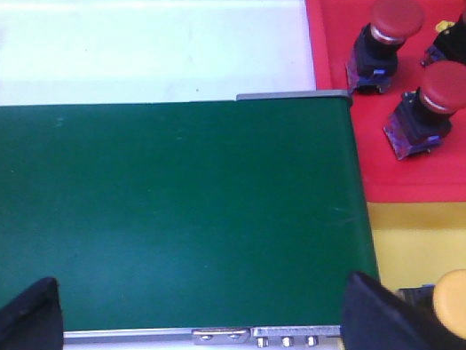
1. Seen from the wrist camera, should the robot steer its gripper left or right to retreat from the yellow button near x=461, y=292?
left
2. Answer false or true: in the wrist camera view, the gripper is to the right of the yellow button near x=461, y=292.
false
